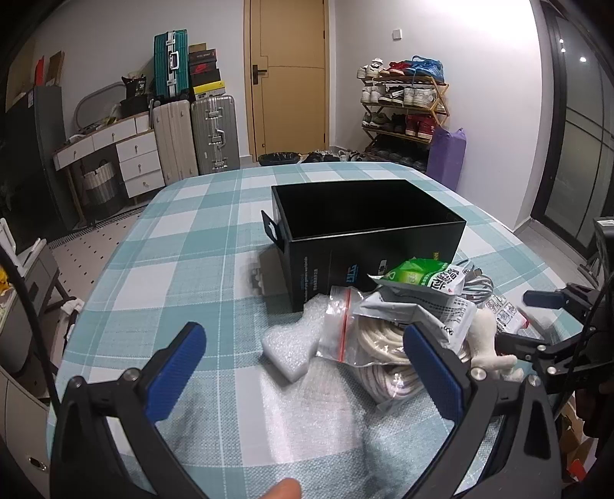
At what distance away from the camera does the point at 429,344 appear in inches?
3.33

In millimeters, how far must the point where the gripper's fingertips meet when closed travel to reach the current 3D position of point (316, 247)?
57

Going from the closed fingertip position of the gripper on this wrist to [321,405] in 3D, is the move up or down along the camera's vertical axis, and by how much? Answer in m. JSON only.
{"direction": "down", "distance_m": 0.067}

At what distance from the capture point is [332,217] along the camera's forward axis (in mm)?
301

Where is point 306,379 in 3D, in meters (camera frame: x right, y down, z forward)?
(0.001, 0.089, 0.152)

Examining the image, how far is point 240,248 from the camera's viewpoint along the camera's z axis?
0.285 m

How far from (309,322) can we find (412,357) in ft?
0.284

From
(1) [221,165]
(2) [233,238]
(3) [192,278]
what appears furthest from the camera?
(1) [221,165]

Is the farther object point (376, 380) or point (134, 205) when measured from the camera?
point (134, 205)

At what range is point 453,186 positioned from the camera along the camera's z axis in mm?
1296

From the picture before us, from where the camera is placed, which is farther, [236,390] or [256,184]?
[256,184]

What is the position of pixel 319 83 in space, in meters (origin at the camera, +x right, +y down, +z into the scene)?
(0.160, -1.874, 2.077)

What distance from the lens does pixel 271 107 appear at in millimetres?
2054

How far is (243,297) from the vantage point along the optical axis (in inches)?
8.62

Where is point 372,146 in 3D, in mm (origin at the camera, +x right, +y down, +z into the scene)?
(546, -873, 1708)

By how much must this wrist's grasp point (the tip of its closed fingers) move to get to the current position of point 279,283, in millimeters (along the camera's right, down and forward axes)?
(-26, -6, 104)

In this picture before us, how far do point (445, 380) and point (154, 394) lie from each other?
0.101m

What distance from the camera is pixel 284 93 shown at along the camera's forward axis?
2009mm

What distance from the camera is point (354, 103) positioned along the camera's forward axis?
6.576 feet

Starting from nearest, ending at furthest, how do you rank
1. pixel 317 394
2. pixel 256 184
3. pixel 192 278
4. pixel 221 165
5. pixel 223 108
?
pixel 317 394 < pixel 192 278 < pixel 256 184 < pixel 223 108 < pixel 221 165

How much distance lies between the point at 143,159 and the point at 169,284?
5.855 feet

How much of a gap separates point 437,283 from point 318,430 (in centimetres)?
12.2

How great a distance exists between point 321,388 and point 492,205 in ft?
5.257

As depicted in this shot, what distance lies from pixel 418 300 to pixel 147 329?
0.232m

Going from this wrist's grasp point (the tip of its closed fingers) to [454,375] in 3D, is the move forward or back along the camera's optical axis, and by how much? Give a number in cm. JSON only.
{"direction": "back", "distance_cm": 6.8}

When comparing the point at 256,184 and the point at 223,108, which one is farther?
the point at 223,108

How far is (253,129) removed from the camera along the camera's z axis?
212.1 cm
